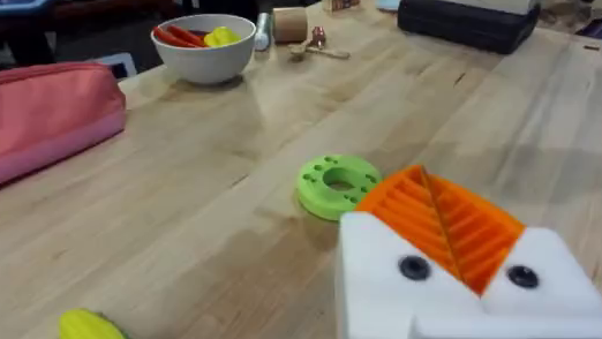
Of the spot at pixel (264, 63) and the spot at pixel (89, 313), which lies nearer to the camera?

the spot at pixel (89, 313)

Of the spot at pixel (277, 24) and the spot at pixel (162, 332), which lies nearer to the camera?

the spot at pixel (162, 332)

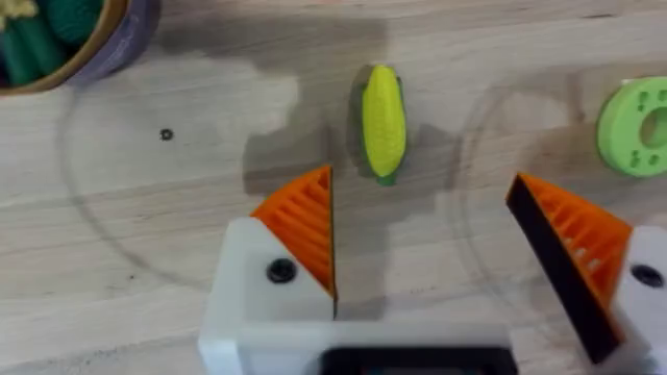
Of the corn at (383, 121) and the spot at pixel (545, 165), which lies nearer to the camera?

the corn at (383, 121)

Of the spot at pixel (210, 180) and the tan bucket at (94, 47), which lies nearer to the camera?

the tan bucket at (94, 47)

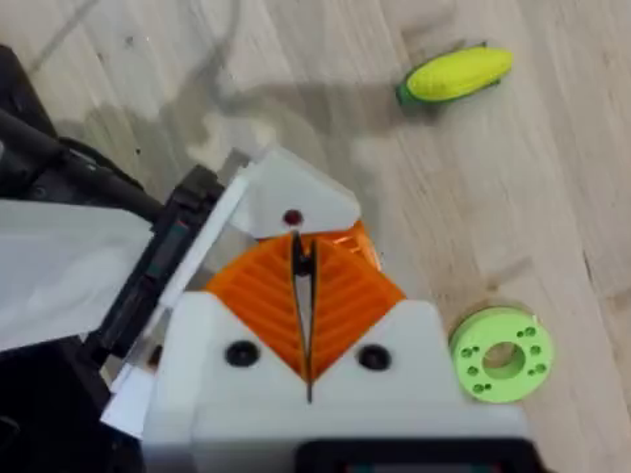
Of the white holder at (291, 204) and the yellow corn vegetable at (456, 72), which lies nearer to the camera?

the white holder

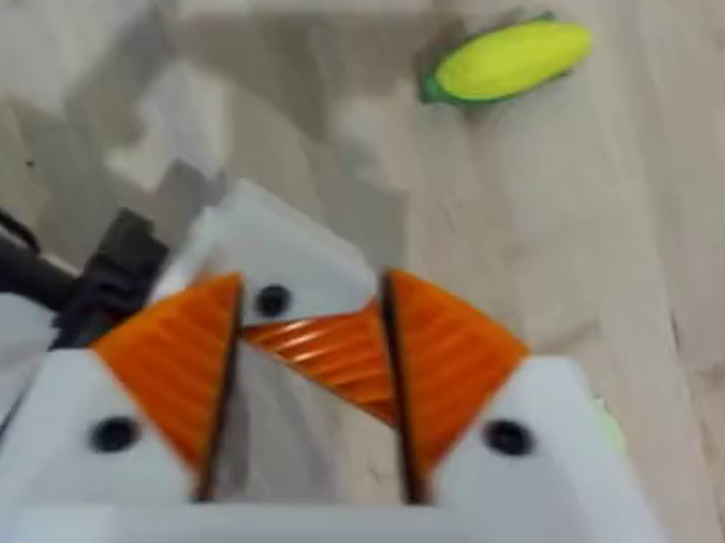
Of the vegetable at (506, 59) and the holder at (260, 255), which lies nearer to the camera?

the holder

